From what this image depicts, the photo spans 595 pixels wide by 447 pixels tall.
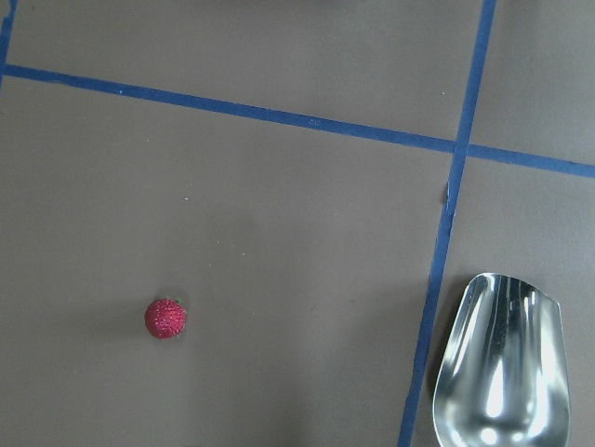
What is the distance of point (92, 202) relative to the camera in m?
0.365

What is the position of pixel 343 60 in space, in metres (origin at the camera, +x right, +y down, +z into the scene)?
(0.037, -0.133, 0.354)

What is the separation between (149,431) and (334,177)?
0.262m

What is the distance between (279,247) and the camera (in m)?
0.355

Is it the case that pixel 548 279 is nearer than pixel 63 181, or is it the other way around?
pixel 548 279

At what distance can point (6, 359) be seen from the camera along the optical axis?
36.7 cm

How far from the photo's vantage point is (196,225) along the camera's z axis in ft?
1.180

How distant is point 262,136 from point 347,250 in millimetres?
118

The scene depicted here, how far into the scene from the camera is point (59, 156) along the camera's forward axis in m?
0.367

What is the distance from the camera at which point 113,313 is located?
1.189 feet

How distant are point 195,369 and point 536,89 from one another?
36.0 centimetres

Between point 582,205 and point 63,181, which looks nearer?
point 582,205

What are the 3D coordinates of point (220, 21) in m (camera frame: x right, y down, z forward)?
(-0.065, -0.168, 0.361)

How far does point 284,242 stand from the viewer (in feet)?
1.165

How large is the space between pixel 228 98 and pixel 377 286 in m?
0.199

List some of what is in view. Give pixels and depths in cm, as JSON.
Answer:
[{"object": "metal scoop", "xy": [502, 364], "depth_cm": 33.0}]

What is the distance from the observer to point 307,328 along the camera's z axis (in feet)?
1.158
